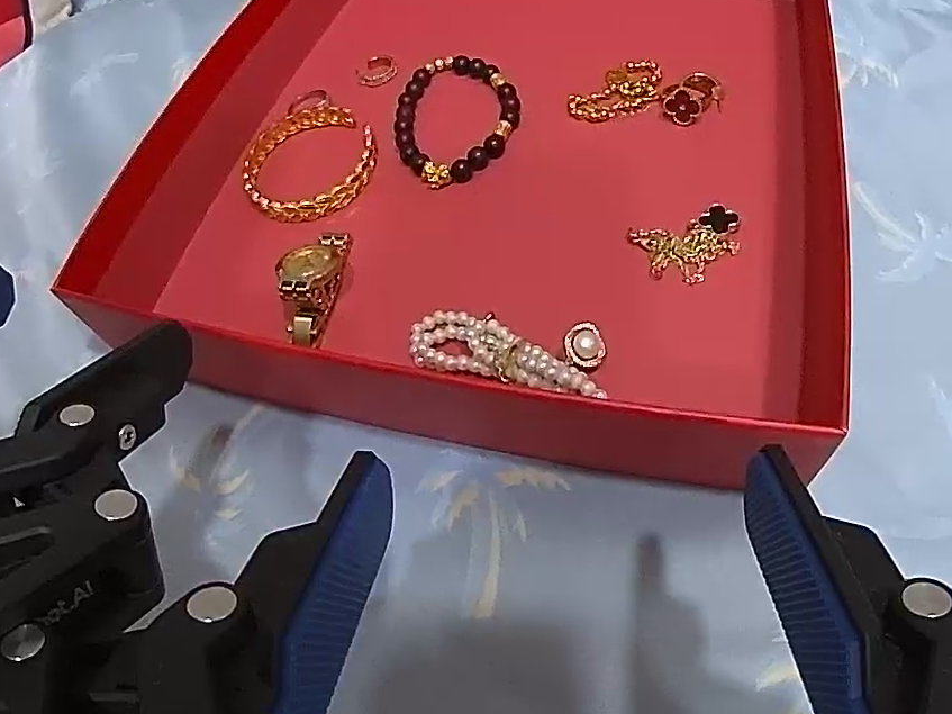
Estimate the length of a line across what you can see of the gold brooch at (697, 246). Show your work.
Actual span ≈ 3.2 cm
Endpoints: (649, 262), (737, 234)
Span in pixels = √((737 − 649)² + (262 − 234)²) = 92 px
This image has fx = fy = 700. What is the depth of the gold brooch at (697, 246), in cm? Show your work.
Distance from the camera = focal length × actual span / span in pixels = 700 × 3.2 / 92 = 24.3 cm
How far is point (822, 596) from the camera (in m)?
0.08
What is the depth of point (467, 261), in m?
0.24
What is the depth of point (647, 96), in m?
0.27
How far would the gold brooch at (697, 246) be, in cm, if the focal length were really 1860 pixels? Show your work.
Distance from the camera = focal length × actual span / span in pixels = 1860 × 3.2 / 92 = 64.7 cm
